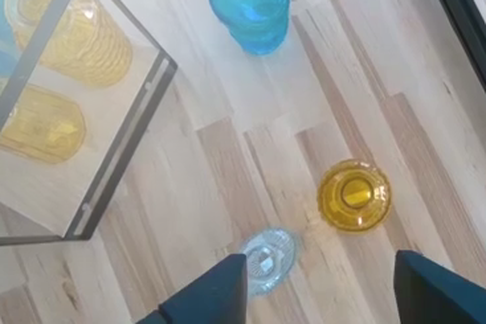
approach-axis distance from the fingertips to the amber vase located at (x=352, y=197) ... 208 millimeters.
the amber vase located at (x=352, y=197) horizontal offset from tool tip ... Right 43 millimeters.
